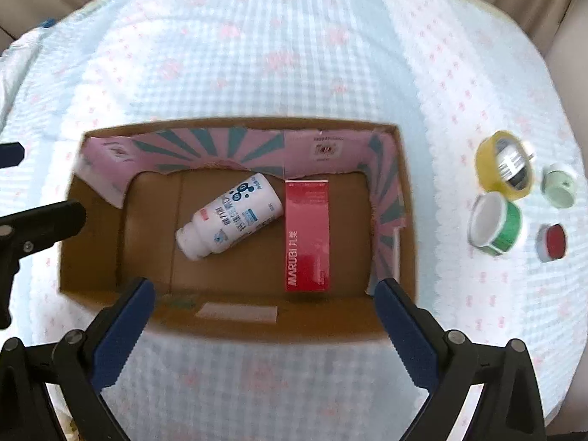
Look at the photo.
true width of the white bottle seen at [230, 216] = 42 millimetres
the red carton seen at [307, 235] grasp width = 36 millimetres
est. length of the white bottle seen at [230, 216] = 101 millimetres
the cardboard box seen at [404, 222] ↔ the white bottle seen at [230, 216] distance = 139 millimetres
camera-to-checked bedspread seen at [262, 57] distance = 299 millimetres
